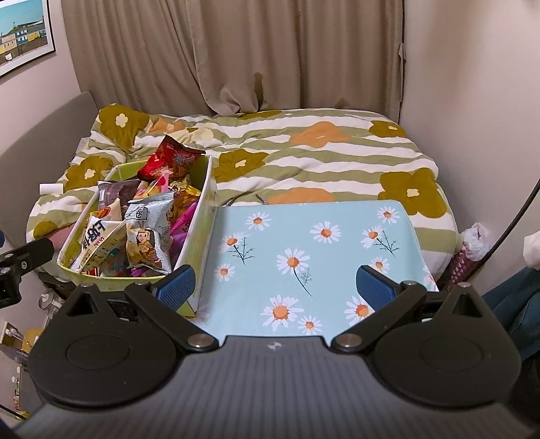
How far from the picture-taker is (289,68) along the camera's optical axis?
1.33 m

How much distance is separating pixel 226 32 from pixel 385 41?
0.94 metres

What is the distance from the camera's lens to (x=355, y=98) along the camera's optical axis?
1.44 m

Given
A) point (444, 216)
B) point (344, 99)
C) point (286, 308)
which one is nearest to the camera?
point (286, 308)

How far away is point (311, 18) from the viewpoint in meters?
1.14

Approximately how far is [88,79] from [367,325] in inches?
80.35

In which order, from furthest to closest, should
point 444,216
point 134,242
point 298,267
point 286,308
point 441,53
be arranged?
point 441,53
point 444,216
point 298,267
point 286,308
point 134,242

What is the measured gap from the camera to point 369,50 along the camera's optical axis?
1.22 m

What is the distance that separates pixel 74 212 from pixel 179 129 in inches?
29.98

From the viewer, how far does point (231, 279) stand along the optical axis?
0.44 m

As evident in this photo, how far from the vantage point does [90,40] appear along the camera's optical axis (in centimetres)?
106.0

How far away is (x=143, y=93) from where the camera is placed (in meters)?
1.43

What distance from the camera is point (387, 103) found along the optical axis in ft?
4.70

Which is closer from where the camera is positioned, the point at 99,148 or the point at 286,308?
the point at 286,308

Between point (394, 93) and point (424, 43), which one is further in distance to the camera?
point (394, 93)

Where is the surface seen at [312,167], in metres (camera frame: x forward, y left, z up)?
(0.998, -0.155, 0.170)

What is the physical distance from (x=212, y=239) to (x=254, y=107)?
1.18 m

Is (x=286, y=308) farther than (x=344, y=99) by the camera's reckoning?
No

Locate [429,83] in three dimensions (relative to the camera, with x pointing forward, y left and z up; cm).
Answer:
(100.6, -81.2, 65.7)

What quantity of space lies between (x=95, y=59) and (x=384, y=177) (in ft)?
6.24

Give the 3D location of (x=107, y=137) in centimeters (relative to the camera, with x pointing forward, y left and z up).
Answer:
(115.4, 93.5, 40.6)

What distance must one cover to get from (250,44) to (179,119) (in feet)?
2.12

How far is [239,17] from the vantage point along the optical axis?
109.3 centimetres
